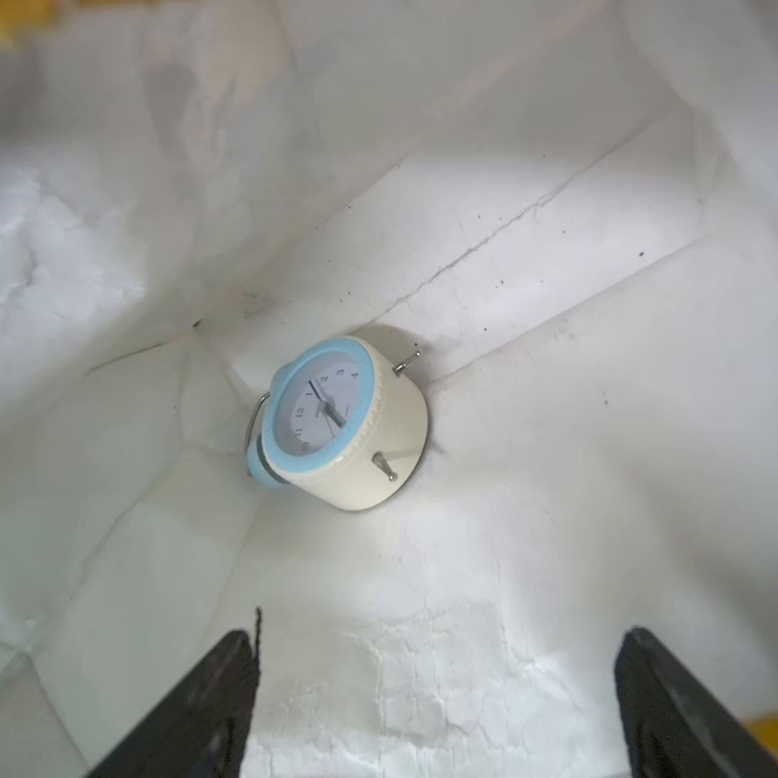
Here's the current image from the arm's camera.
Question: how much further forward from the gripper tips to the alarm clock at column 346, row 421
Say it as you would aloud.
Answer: fifteen centimetres

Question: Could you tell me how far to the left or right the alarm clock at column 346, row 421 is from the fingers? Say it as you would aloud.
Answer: left by five centimetres

